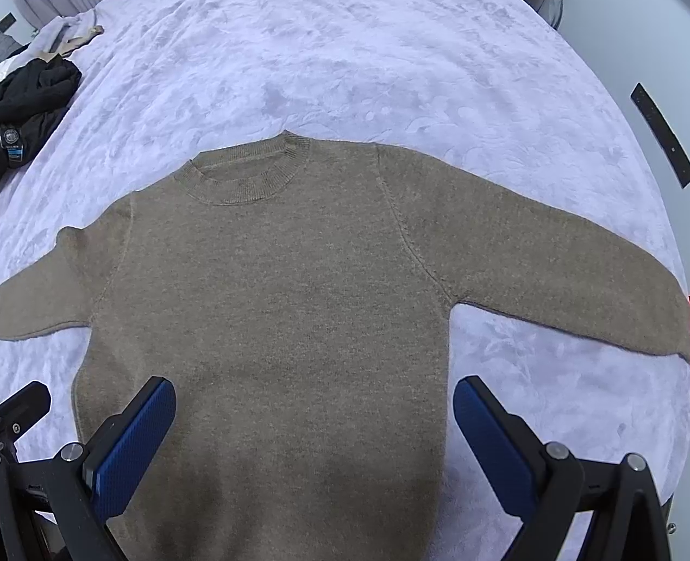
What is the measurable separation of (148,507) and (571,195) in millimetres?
593

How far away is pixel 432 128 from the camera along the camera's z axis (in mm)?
370

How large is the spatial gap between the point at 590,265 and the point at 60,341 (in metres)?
0.673

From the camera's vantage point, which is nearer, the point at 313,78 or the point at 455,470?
the point at 455,470

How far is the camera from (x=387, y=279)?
32.1cm

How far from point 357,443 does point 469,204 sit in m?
0.263

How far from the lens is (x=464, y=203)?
13.22 inches

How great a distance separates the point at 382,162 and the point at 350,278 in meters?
0.141

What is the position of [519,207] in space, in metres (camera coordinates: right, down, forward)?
(0.192, -0.079, 0.326)

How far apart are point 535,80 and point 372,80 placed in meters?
0.246

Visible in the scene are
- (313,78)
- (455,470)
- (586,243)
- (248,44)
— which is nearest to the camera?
(455,470)

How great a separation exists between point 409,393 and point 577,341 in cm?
18.3

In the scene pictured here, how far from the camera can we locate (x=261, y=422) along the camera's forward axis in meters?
0.282

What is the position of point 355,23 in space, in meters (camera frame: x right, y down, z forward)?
(0.031, -0.449, 0.459)

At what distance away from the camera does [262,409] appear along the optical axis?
0.286 metres

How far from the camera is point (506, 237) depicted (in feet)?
1.044

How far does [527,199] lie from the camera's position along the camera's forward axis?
1.071ft

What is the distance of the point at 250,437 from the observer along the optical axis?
27.7 cm

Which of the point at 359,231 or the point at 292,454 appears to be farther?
the point at 359,231

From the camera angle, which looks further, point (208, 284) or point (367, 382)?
point (208, 284)

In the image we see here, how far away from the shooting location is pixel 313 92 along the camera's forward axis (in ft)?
1.316

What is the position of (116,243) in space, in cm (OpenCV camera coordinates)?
(-30.4, -5.2, 37.2)

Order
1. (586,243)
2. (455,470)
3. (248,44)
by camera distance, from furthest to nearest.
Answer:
(248,44)
(586,243)
(455,470)
